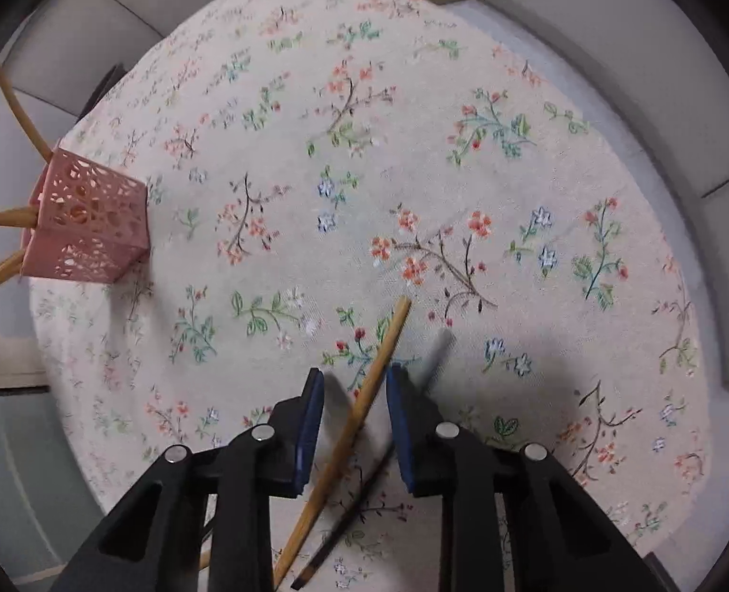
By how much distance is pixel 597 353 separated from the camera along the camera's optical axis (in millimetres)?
98

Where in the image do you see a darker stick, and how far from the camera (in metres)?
(348, 523), 0.118 metres

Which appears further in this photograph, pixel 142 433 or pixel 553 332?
pixel 142 433

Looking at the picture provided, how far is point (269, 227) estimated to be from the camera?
0.14 meters

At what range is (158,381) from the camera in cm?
15.7

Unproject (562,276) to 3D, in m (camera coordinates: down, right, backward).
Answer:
(-0.009, 0.086, -0.106)

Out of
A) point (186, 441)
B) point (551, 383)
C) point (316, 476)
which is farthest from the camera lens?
point (186, 441)

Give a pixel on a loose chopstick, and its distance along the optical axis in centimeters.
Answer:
(348, 434), 12.2 centimeters

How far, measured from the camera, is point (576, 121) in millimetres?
106

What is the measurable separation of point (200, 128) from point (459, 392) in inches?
9.39

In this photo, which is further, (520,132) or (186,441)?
(186,441)

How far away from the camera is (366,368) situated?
4.86 inches

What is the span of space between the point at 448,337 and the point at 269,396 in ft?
0.29

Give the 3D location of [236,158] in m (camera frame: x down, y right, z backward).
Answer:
(-0.086, -0.078, -0.154)

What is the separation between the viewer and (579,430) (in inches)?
3.80

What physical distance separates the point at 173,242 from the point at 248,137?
0.275ft

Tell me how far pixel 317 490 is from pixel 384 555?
5.5 centimetres

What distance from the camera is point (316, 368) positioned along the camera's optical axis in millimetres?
117

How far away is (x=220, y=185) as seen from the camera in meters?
0.15
